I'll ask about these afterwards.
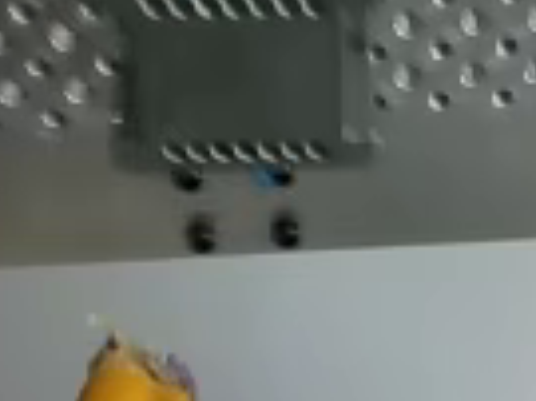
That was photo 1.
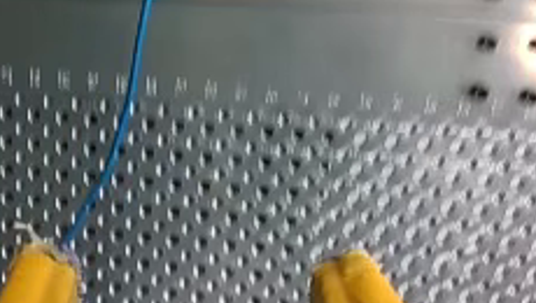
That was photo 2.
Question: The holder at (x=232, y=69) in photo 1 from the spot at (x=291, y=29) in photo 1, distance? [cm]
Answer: 1.2

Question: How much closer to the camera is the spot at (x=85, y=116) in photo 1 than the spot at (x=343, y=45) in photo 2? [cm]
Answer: 7.4

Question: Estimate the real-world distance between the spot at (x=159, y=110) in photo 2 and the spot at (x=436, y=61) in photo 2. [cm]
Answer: 17.8

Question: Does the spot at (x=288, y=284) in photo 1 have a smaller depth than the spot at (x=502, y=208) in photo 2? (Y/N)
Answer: N.

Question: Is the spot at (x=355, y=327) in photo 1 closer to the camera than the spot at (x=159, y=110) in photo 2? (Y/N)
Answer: N.

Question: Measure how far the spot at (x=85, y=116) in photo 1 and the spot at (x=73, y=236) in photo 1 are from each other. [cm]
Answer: 5.6

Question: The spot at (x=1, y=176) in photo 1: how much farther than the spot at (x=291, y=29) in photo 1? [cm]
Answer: 20.2

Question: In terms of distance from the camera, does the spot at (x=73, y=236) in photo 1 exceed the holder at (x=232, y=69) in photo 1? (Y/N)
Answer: Y.

